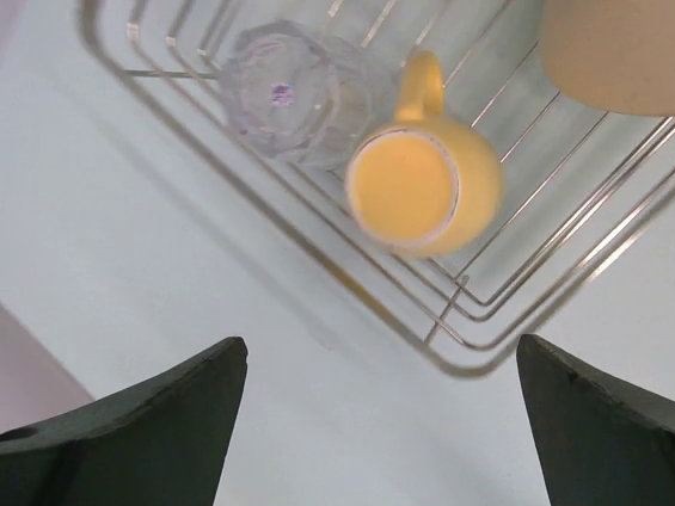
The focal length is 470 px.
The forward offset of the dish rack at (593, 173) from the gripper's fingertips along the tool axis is 16.5 cm.
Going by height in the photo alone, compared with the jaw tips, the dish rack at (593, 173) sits higher.
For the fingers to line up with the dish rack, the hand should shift 13.8 cm to the right.
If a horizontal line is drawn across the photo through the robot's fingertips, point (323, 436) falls below it.
